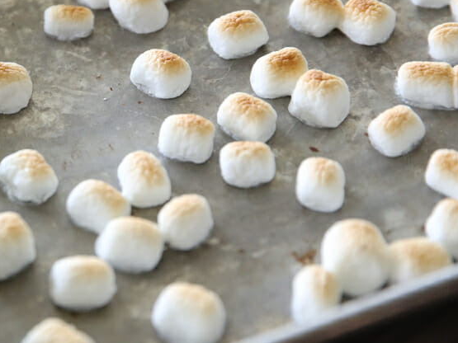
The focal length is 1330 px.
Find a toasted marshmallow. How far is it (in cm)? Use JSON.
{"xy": [356, 256], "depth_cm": 29.2}
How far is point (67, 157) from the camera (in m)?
0.327
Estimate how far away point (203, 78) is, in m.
0.347
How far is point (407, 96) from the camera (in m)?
0.337
